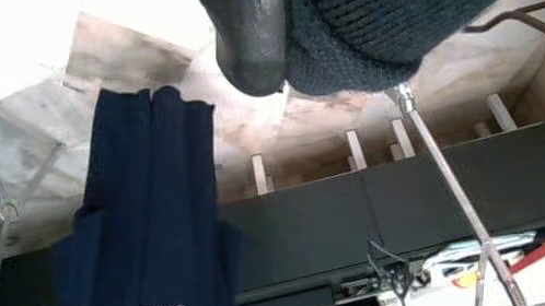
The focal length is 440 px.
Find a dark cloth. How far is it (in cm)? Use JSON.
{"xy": [146, 263], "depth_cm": 90.7}
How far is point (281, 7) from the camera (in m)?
0.071
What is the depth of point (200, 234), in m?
1.020
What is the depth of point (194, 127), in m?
1.174
